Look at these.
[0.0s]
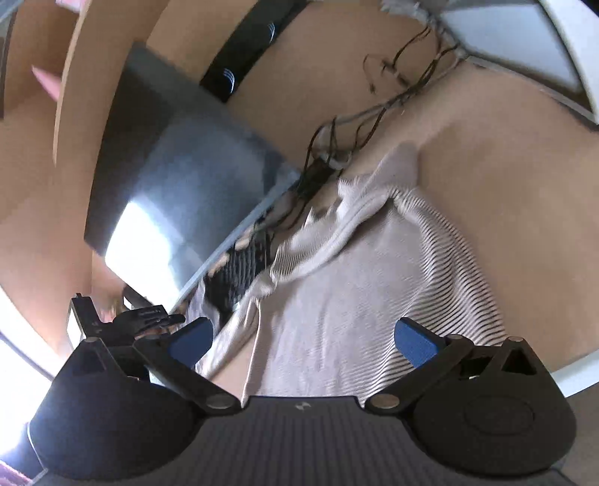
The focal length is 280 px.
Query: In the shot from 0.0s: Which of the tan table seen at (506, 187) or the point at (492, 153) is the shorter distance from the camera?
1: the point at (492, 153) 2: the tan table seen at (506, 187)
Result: 2: the tan table seen at (506, 187)
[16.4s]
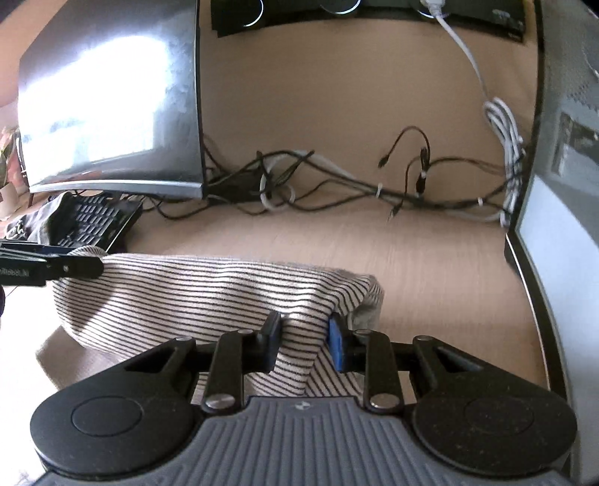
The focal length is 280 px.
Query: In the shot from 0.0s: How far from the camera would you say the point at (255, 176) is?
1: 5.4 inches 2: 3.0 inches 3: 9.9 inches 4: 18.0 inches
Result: 4: 18.0 inches
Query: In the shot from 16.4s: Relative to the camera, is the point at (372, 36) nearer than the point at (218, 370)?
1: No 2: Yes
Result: 1: No
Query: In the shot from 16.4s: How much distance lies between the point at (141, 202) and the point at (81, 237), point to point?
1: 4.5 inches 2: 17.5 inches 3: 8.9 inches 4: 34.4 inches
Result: 1: 4.5 inches
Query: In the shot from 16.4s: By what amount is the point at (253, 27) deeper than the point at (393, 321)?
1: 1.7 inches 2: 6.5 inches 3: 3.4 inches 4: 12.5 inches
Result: 3: 3.4 inches
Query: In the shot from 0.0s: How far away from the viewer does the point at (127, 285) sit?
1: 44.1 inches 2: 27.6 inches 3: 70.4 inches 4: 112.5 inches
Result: 1: 44.1 inches
